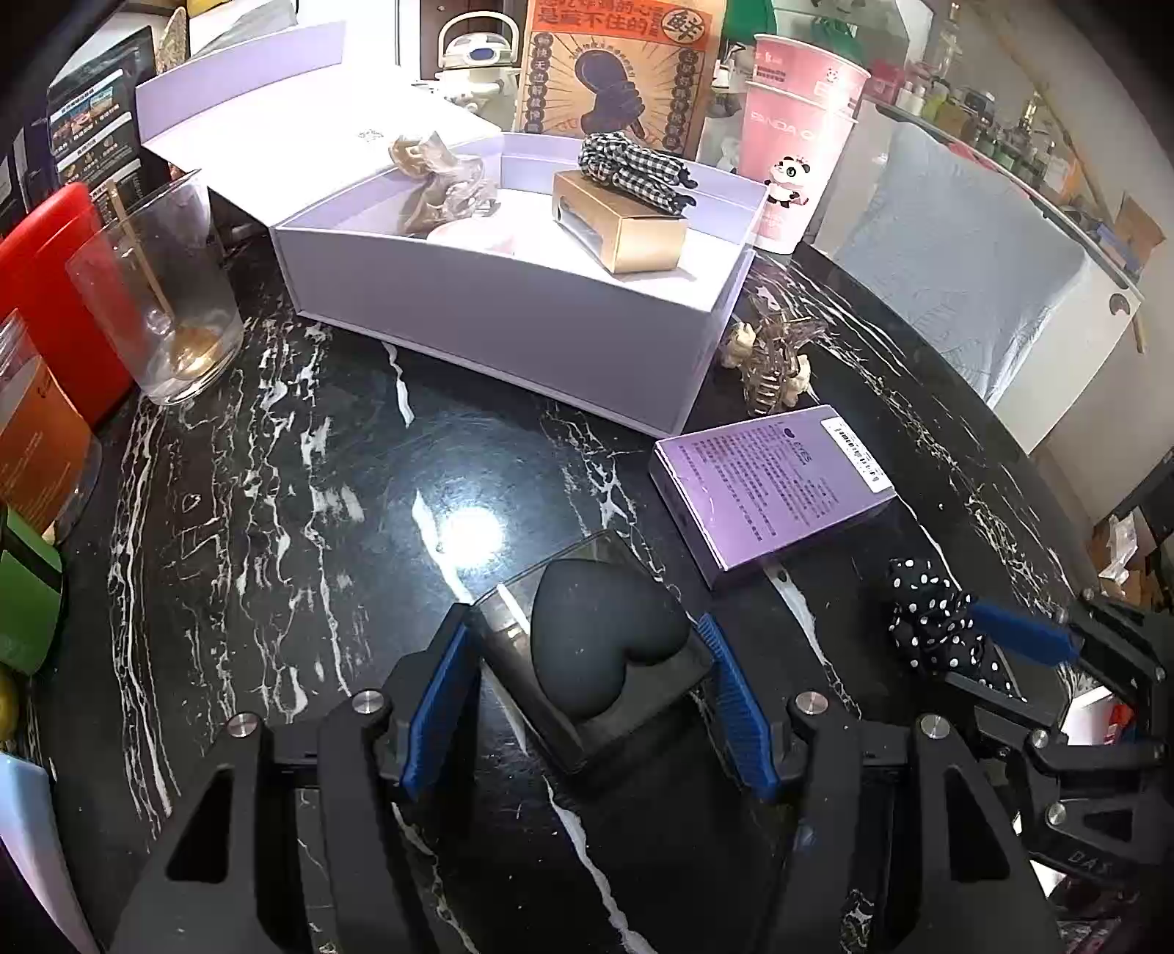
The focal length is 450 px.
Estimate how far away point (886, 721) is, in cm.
11.3
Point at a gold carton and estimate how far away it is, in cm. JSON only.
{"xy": [629, 236], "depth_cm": 21.1}
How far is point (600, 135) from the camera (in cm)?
21.4
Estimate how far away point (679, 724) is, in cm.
11.4
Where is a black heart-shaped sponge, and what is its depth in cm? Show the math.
Position in the image: (596, 617)
Edges: (546, 567), (624, 665)
Apparent span = sqrt((624 - 546)**2 + (665 - 567)**2) = 125 px
Physical span ~ 2.6 cm
Depth = focal length * physical span / apparent span = 450 * 2.6 / 125 = 9.4 cm
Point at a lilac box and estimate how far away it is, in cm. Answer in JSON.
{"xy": [748, 488], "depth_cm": 14.1}
